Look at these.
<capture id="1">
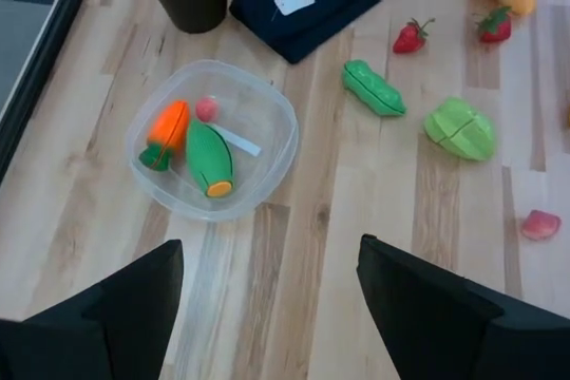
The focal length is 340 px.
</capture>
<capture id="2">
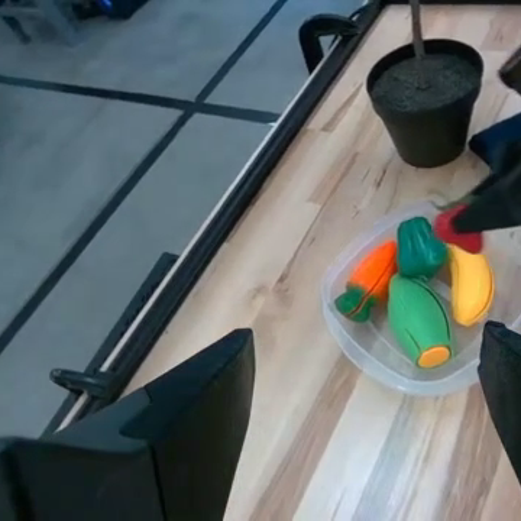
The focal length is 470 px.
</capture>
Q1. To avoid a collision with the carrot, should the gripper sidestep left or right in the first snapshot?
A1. right

